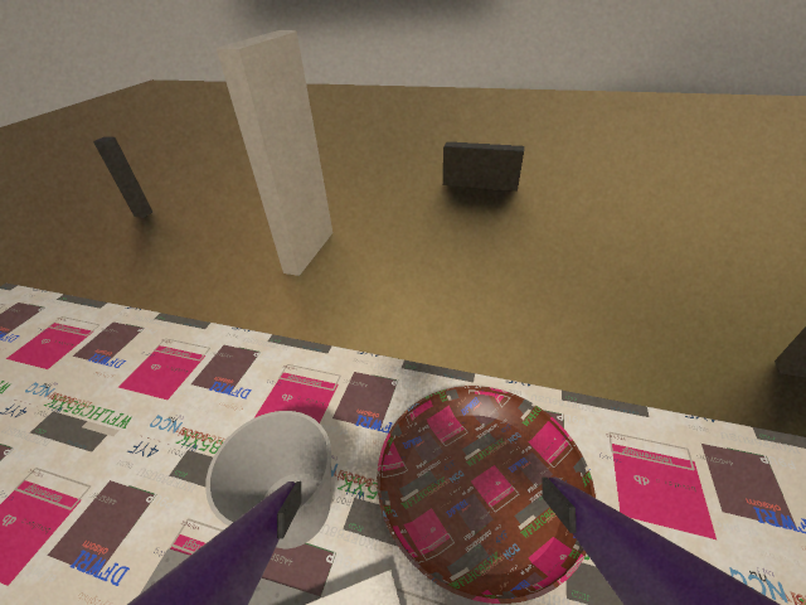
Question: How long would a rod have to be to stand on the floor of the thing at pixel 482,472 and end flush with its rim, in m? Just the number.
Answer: 0.020

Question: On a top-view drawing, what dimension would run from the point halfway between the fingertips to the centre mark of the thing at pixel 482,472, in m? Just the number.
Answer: 0.101

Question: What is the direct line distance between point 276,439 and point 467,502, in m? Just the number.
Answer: 0.175

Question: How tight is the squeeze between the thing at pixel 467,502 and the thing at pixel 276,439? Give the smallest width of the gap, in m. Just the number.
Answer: 0.039

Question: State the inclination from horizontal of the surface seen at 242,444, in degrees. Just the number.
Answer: 80

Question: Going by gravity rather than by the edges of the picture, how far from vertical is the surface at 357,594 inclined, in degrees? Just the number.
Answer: 90

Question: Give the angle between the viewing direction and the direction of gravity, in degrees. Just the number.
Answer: 49

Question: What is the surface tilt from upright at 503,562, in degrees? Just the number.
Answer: 90

